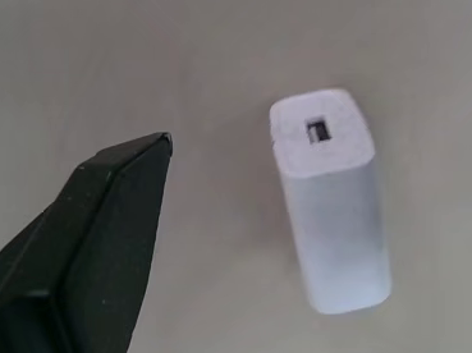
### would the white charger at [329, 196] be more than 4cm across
nope

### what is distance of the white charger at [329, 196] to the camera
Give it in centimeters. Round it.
10

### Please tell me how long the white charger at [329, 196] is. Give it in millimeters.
51

